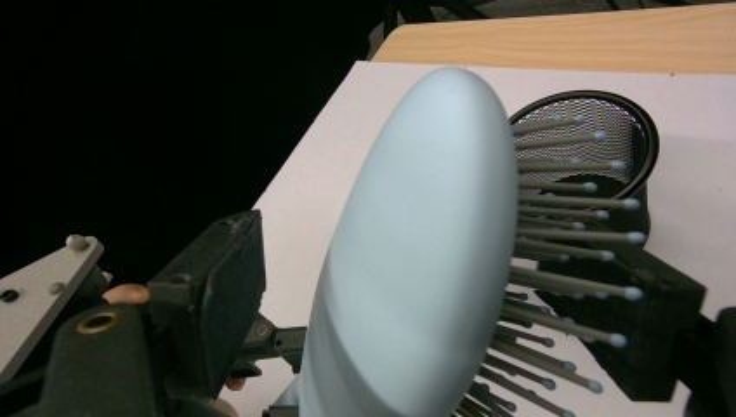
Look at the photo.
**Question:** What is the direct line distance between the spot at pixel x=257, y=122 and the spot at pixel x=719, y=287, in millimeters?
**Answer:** 1084 millimetres

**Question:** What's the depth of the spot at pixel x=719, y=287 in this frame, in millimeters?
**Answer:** 226 millimetres

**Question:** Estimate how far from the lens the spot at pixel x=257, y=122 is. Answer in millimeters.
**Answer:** 1119 millimetres

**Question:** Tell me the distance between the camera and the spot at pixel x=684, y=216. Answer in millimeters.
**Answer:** 253 millimetres

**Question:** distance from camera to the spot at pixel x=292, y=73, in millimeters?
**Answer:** 1194 millimetres

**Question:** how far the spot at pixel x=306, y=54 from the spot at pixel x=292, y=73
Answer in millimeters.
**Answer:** 95 millimetres

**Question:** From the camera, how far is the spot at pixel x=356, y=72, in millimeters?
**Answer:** 565 millimetres

